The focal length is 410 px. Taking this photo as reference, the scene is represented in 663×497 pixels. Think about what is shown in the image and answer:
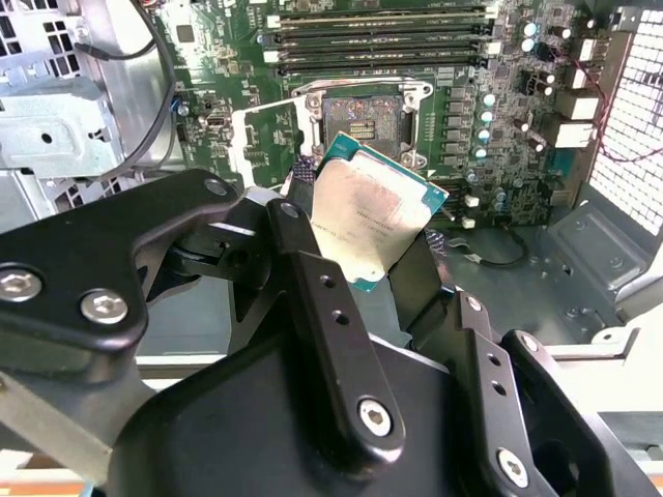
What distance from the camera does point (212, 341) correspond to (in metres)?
0.249

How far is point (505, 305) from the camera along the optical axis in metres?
0.281

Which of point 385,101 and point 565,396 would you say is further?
point 385,101

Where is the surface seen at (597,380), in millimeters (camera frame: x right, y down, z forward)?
(160, 80, 243)

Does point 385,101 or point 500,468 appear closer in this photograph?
point 500,468

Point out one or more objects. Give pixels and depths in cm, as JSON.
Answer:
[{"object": "cpu", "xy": [368, 212], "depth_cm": 14.5}]

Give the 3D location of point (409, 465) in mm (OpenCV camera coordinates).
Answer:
(13, 35, 64)

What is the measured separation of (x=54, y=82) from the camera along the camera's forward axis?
0.806 ft

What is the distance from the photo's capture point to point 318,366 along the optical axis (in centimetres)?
6.8

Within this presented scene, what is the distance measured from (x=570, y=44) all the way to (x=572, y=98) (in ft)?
0.119

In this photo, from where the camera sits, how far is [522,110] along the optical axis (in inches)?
12.01

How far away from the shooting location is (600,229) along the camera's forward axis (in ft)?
0.884

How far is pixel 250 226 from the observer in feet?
0.350

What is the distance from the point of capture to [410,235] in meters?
0.148

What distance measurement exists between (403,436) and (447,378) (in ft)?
0.092

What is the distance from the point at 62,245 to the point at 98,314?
0.017 m

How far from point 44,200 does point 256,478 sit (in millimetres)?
277

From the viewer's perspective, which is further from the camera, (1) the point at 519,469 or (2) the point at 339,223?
(2) the point at 339,223
